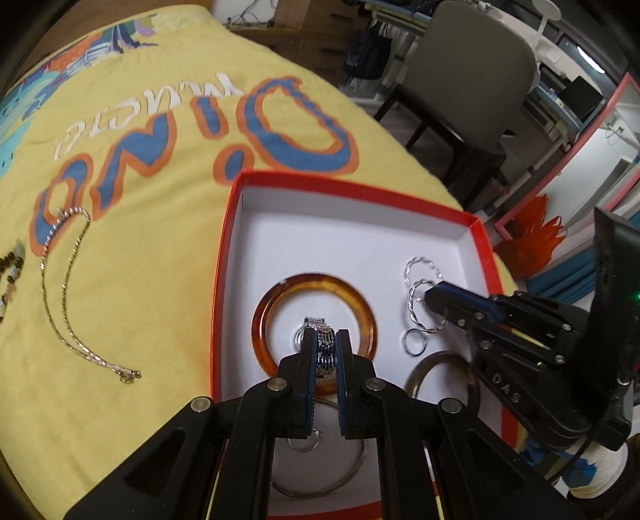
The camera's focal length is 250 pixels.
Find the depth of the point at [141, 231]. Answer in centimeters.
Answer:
13.9 centimetres
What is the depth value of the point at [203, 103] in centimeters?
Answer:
21.3 centimetres
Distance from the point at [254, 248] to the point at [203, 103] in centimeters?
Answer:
21.4 centimetres
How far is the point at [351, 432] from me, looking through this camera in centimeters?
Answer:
6.0 centimetres
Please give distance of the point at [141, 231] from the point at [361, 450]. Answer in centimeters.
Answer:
21.2 centimetres
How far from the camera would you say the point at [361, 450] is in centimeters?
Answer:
12.6 centimetres
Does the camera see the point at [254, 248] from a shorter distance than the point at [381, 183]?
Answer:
yes
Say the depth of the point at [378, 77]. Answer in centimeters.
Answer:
118.3 centimetres
